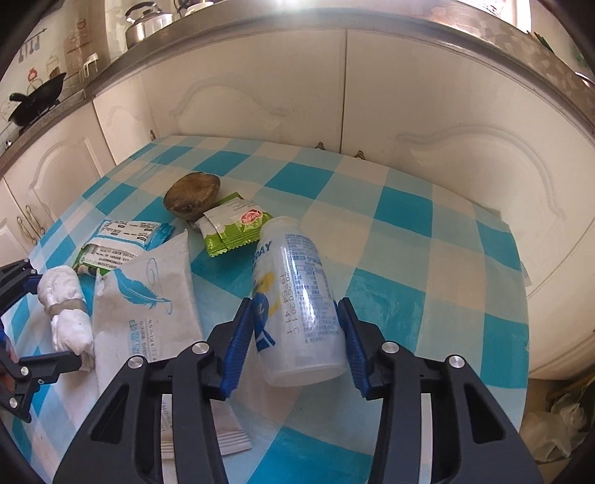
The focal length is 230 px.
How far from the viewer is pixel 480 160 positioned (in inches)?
7.24

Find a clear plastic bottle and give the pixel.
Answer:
(297, 309)

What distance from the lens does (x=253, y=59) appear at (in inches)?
8.43

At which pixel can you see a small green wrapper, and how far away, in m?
(234,229), 0.155 m

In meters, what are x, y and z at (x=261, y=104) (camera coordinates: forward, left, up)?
(0.263, 0.050, 0.193)

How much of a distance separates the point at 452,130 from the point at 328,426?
27.9 centimetres

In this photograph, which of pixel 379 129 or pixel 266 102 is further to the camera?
pixel 266 102

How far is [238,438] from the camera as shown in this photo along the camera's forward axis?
8.5cm

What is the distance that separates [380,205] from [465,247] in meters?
0.092

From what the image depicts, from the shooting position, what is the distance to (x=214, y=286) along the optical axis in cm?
14.9

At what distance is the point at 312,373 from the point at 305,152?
254 mm

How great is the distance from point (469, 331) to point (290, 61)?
1.039 ft

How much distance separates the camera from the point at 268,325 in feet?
0.313

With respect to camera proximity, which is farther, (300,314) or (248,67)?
(248,67)

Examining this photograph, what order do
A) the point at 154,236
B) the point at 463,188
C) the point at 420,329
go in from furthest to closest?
the point at 463,188, the point at 154,236, the point at 420,329

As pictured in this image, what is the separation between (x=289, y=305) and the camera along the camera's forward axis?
9.7 cm

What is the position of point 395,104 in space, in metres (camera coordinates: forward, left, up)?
(0.196, -0.103, 0.153)

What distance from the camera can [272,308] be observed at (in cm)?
9.9

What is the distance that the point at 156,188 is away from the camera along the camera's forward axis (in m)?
0.234
